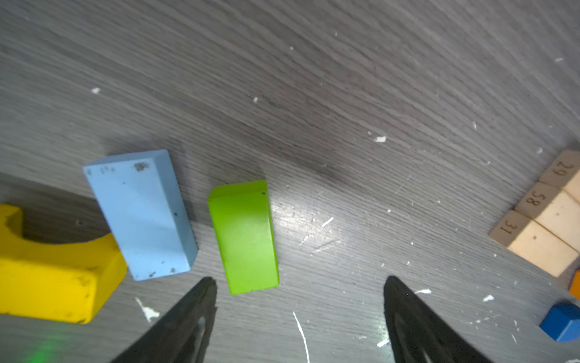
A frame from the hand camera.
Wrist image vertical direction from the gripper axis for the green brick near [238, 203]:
up
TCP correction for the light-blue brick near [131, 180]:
left 7.1cm, up 4.6cm
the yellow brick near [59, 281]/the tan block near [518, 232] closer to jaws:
the yellow brick
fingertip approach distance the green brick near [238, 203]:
2.3cm
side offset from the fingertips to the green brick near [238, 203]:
left 2.7cm
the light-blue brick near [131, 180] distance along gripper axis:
1.7cm
